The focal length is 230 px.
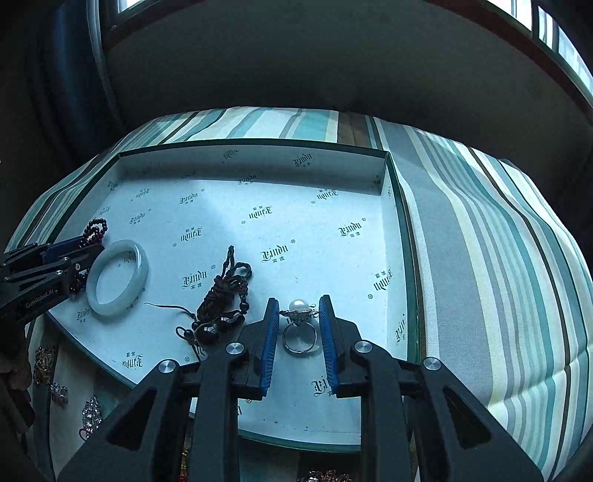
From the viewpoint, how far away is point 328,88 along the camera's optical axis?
0.438 meters

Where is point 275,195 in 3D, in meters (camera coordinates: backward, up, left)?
(-0.193, 0.046, 0.020)

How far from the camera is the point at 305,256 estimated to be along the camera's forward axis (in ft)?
0.511

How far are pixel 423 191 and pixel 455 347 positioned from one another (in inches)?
6.34

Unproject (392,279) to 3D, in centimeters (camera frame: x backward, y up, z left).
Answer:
(-13.4, -1.9, -5.9)

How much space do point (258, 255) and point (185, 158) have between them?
0.498ft

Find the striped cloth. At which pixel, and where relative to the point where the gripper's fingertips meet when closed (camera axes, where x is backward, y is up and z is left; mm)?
(481,260), offset (-23, 26, -159)

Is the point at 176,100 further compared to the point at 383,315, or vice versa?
the point at 176,100

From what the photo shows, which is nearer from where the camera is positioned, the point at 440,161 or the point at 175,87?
the point at 440,161

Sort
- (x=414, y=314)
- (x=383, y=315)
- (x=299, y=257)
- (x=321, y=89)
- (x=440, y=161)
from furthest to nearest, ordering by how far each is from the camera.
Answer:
(x=321, y=89) > (x=440, y=161) > (x=299, y=257) > (x=383, y=315) > (x=414, y=314)

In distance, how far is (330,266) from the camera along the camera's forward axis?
0.150 meters

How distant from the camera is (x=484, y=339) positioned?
111 mm

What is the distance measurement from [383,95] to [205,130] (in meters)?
0.407

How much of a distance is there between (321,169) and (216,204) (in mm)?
101

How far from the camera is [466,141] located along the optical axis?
431 millimetres

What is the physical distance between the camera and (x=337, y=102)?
459mm

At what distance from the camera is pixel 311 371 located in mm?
111

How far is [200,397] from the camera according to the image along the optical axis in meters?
0.052

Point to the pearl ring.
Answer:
[300,328]
